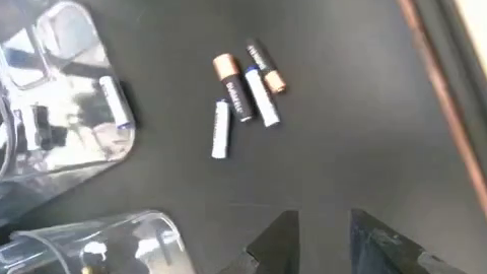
To line up with the white blue-tipped battery located at column 264, row 101, the gripper should sidestep left.
On the horizontal axis of the image, the Duracell battery located at column 226, row 68 is positioned relative to the gripper on the left.
best vertical move in the frame to get away from the white blue-tipped battery located at column 264, row 101: down
best vertical move in the frame to get away from the Duracell battery located at column 226, row 68: down
